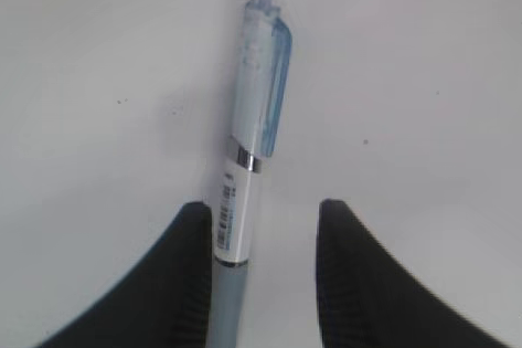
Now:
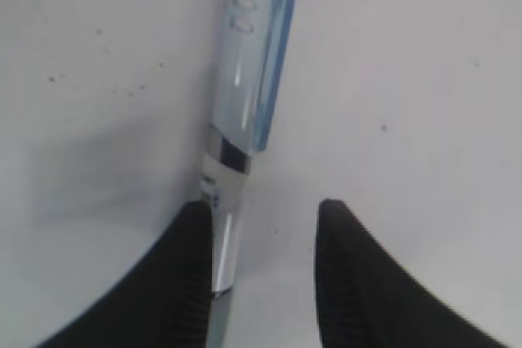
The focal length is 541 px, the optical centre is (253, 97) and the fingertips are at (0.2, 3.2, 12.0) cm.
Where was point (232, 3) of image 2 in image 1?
[244, 47]
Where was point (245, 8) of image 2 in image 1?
[254, 50]
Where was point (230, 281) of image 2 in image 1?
[246, 255]
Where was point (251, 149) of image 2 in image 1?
[260, 155]
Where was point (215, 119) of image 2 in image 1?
[233, 131]
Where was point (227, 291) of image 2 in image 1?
[244, 262]
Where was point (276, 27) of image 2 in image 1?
[278, 63]
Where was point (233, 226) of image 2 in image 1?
[247, 211]
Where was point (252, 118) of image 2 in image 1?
[260, 134]
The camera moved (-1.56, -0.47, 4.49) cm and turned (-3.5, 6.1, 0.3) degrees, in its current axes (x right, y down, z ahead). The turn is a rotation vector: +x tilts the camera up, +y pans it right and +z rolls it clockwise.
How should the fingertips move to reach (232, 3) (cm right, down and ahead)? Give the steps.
Match in image 1: (244, 47)
Lens distortion: small
Without the rotation = (244, 47) rotated by (3.5, -6.1, -0.3) degrees = (185, 13)
Shift in x = 185 - 232 = -47 px
Pixels from centre = 185 - 253 = -68 px
Depth = (focal length * move right - pixels from centre * move ahead) / shift = (541 * (-1.56) - (-68) * 4.49) / (-47) = (-843.96 - (-305.32)) / (-47) = -538.64 / (-47) = 11.5 cm
Right of the camera = (x - centre x) * depth / focal length = (232 - 253) * 11.5 / 541 = -0.4 cm
Down from the camera = (y - centre y) * depth / focal length = (3 - 97) * 11.5 / 541 = -2.0 cm
Offset = (right, down, depth) - fingertips = (-0.4, -2.0, 11.5) - (0.2, 3.2, 12.0) = (-0.6, -5.2, -0.5) cm
Between the fingers? no
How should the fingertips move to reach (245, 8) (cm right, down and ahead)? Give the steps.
Match in image 1: (254, 50)
Lens distortion: small
Without the rotation = (254, 50) rotated by (3.5, -6.1, -0.3) degrees = (196, 16)
Shift in x = 196 - 245 = -49 px
Pixels from centre = 196 - 253 = -57 px
Depth = (focal length * move right - pixels from centre * move ahead) / shift = (541 * (-1.56) - (-57) * 4.49) / (-49) = (-843.96 - (-255.93)) / (-49) = -588.03 / (-49) = 12.0 cm
Right of the camera = (x - centre x) * depth / focal length = (245 - 253) * 12.0 / 541 = -0.2 cm
Down from the camera = (y - centre y) * depth / focal length = (8 - 97) * 12.0 / 541 = -2.0 cm
Offset = (right, down, depth) - fingertips = (-0.2, -2.0, 12.0) - (0.2, 3.2, 12.0) = (-0.4, -5.2, 0.0) cm
Between the fingers? no
